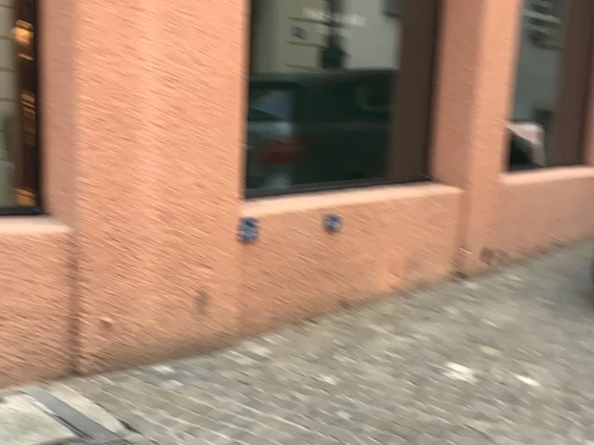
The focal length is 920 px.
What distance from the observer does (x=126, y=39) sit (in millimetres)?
3737

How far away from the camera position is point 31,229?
3.66m

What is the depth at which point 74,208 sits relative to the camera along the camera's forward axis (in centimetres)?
383

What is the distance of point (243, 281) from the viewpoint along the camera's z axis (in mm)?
4398

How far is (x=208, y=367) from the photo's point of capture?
4.08 m

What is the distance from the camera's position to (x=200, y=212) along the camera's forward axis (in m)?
4.10

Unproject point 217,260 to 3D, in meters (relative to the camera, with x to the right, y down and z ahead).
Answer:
(-0.37, 0.17, 4.22)

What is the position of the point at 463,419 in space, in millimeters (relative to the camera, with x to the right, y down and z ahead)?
(691, 822, 3830)

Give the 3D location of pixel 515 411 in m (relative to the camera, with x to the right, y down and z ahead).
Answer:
(0.94, 0.82, 4.00)

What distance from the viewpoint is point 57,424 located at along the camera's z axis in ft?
10.7

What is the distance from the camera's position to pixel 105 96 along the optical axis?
12.3 ft

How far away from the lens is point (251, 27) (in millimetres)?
4781
